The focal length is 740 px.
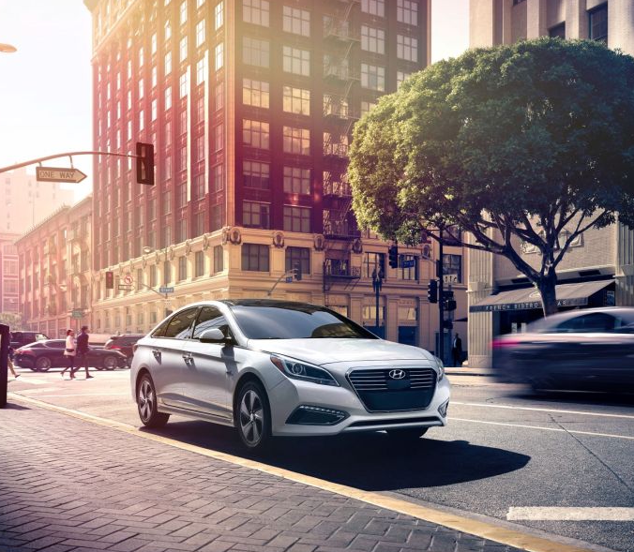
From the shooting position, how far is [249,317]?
8212 mm

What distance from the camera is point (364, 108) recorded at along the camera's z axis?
5477 centimetres

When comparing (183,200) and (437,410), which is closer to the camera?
(437,410)

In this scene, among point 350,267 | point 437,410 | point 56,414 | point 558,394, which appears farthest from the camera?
point 350,267

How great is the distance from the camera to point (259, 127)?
4949cm

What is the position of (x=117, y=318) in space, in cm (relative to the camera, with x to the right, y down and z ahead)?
(-1853, 392, 6781)

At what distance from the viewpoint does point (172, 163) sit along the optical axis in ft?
188

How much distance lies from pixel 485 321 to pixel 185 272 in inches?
1015

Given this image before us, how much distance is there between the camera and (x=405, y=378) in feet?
22.8

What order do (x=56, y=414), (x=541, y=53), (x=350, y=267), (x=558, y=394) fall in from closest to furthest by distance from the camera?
(x=56, y=414), (x=558, y=394), (x=541, y=53), (x=350, y=267)

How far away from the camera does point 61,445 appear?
7.81 meters

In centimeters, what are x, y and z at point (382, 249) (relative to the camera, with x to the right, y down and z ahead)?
(484, -194, 5511)

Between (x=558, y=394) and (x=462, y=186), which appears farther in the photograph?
(x=462, y=186)

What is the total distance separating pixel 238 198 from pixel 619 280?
26.2 m

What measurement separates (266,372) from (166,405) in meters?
2.49

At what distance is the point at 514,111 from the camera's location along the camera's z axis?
78.3 feet

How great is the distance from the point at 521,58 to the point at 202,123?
105 ft

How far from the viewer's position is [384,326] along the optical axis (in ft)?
179

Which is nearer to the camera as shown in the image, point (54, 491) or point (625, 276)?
point (54, 491)

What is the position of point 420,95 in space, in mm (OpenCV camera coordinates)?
(3596, -6289, 25942)

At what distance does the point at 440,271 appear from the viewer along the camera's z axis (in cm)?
3171

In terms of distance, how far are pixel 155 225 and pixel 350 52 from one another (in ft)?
67.9

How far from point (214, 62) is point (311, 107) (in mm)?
7376
